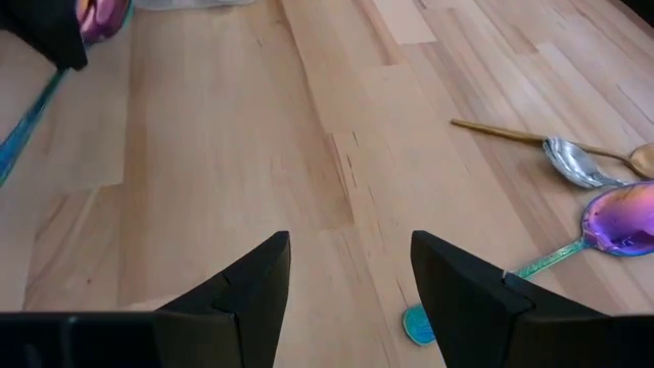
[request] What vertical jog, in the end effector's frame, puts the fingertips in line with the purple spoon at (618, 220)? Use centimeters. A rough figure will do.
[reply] 4 cm down
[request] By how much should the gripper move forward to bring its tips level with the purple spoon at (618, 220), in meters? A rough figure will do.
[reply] 0.09 m
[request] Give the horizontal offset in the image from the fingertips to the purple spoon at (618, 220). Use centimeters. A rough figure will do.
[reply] 18 cm to the right
